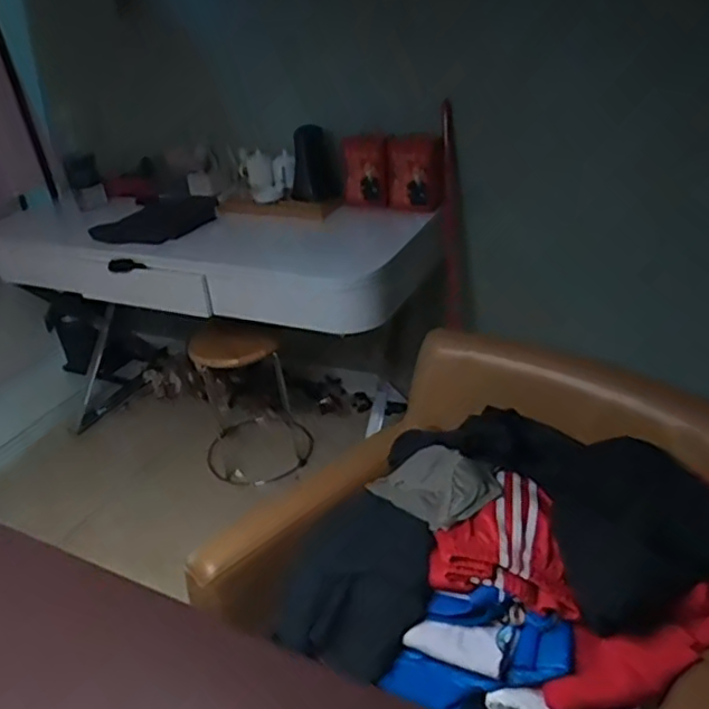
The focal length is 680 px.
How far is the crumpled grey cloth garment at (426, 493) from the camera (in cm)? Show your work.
Endpoints: (366, 486), (501, 491)
Physical size ≈ 19.9 cm
Apparent size = sqrt((501 - 366)^2 + (491 - 486)^2) = 135 px
Depth = focal length * physical size / apparent size = 680 * 19.9 / 135 = 100.2 cm
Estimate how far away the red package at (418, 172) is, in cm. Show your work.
Endpoints: (415, 133), (415, 211)
Physical size ≈ 21.7 cm
Apparent size = 211 - 133 = 78 px
Depth = focal length * physical size / apparent size = 680 * 21.7 / 78 = 189.2 cm
